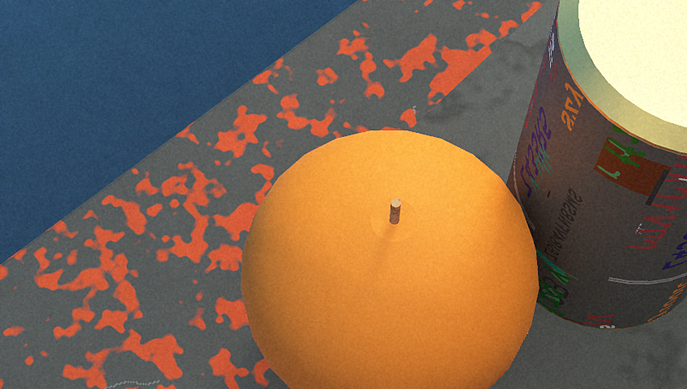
I'm trying to figure out how much farther back point <415, 27> is than point <279, 198>. Any idea, in metres? Round it. Answer: 0.10 metres
Does point <177, 87> sit beyond the 2 metres mark from the camera? (yes/no) Answer: no
Please determine how far apart point <177, 87> and point <371, 284> are. Use metres. Round it. Answer: 0.77 metres
